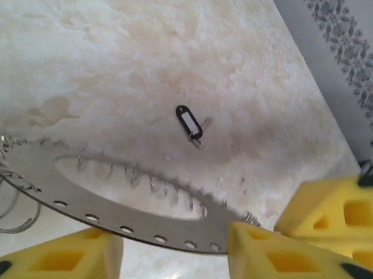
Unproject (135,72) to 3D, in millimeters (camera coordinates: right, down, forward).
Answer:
(-61, -80, 318)

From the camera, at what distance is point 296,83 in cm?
57.0

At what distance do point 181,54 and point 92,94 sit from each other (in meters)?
0.158

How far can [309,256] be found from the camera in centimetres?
7.1

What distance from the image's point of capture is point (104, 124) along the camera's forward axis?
0.270 m

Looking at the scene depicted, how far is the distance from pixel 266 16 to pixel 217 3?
0.164 meters

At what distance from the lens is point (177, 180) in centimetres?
30.2

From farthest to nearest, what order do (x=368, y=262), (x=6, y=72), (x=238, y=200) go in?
1. (x=238, y=200)
2. (x=6, y=72)
3. (x=368, y=262)

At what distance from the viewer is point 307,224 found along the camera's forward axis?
0.109m

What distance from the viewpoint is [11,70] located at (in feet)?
0.757

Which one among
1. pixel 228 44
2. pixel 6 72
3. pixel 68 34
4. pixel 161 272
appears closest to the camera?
pixel 6 72

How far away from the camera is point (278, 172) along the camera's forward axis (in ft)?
1.390

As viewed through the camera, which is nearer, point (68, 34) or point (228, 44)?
point (68, 34)

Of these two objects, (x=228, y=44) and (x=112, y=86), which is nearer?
(x=112, y=86)

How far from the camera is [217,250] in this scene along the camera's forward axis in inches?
4.18

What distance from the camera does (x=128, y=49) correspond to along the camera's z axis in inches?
12.68

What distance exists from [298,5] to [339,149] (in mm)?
376

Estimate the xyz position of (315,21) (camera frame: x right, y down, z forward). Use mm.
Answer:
(315, -290, 666)

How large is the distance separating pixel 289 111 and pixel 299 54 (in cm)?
20.7

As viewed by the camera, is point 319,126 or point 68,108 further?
point 319,126

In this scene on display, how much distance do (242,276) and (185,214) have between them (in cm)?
21.9

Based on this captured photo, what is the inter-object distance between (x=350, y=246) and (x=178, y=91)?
277 millimetres

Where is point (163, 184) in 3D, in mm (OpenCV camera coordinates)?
(-25, 49, 289)
